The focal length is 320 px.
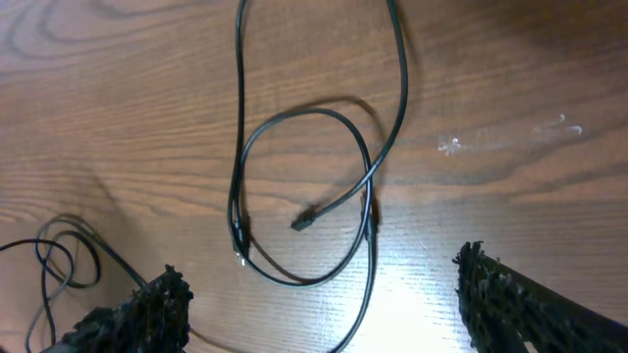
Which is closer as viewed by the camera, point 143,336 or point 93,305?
point 143,336

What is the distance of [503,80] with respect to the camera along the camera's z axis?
20.8cm

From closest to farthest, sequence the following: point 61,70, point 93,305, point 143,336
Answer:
point 143,336 → point 61,70 → point 93,305

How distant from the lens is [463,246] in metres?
0.226

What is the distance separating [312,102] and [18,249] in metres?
0.537

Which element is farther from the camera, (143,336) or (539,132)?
(539,132)

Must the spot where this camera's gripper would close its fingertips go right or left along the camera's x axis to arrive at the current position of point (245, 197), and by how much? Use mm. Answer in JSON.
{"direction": "left", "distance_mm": 62}

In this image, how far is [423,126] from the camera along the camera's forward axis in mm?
231

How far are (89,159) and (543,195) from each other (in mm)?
467

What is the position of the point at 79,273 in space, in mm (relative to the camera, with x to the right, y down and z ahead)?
(-314, 134, 428)

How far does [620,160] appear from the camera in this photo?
188 mm

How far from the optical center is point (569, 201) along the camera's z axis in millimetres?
200

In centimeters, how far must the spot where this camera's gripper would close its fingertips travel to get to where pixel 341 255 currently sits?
17.9

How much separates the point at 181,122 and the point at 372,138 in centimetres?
19.9

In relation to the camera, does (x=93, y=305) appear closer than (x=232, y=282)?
No

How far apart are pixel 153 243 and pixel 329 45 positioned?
28.7 cm

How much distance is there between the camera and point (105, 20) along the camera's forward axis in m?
0.356

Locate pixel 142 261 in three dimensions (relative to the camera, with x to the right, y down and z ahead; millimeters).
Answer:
(-198, 102, 373)

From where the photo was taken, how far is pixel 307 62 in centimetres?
26.2

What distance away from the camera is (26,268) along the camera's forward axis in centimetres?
48.4

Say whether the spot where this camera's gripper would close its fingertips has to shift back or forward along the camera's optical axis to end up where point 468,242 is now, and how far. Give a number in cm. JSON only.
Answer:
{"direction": "forward", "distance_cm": 13.0}

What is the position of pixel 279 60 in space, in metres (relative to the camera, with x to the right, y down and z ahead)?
(-0.027, -0.098, 0.273)

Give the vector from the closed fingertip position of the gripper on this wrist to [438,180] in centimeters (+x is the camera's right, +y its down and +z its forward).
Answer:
(9.3, -3.0, 13.7)

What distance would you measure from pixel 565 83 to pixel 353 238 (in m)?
0.177

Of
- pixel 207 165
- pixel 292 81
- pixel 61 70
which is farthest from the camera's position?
pixel 61 70

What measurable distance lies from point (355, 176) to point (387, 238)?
55 mm

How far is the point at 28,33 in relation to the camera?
41.7 centimetres
